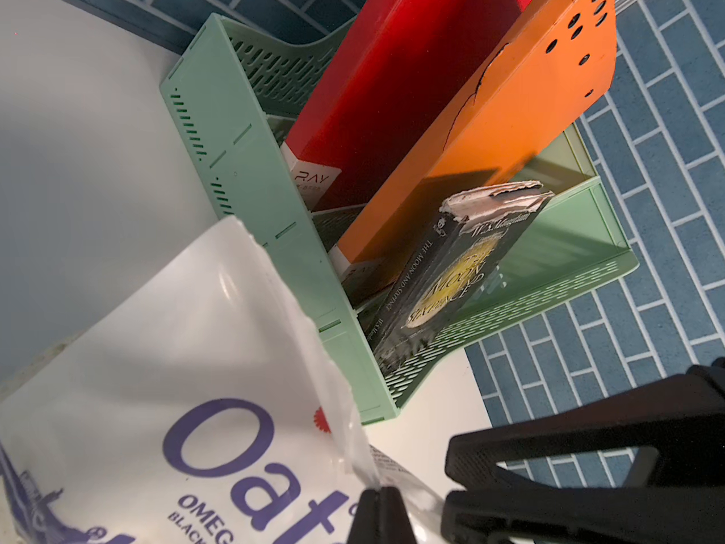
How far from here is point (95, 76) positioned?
0.302 meters

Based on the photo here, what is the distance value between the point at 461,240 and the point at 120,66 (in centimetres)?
30.4

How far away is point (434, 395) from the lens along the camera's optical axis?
51.9cm

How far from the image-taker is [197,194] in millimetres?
335

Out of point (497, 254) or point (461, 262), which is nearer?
point (461, 262)

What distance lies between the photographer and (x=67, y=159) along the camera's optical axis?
26.7cm

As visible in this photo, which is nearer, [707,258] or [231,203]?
[231,203]

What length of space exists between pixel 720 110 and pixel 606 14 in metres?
0.442

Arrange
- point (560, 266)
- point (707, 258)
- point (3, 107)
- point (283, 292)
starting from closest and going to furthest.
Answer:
point (283, 292), point (3, 107), point (560, 266), point (707, 258)

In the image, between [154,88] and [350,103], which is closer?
[350,103]

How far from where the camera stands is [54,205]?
9.80 inches

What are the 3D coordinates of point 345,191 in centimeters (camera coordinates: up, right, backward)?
(7.1, -1.6, -36.9)

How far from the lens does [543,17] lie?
208mm

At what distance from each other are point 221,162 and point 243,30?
10.1 cm

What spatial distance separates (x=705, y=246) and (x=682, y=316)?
0.097 metres

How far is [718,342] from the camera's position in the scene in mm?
506

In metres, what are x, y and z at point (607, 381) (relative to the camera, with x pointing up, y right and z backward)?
(-0.165, 0.392, -0.589)

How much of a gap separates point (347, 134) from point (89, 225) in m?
0.186

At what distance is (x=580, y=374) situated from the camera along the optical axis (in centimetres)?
61.1

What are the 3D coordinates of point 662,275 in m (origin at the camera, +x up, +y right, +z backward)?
(-0.006, 0.443, -0.542)

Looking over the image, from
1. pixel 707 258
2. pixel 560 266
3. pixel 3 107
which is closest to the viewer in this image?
pixel 3 107

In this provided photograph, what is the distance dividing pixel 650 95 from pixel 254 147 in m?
0.584

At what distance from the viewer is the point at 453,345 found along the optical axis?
39.4 centimetres
